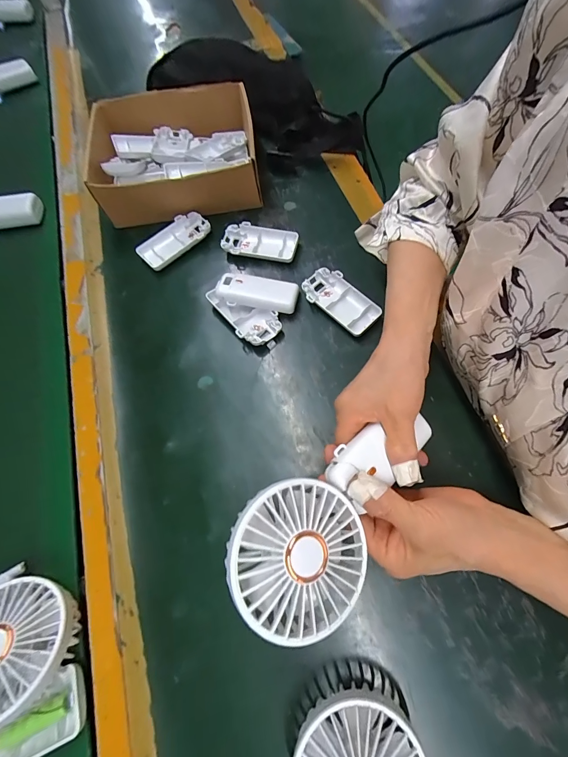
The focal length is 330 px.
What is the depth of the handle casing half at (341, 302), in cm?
38.9
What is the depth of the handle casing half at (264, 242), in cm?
42.8
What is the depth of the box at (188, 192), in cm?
47.0
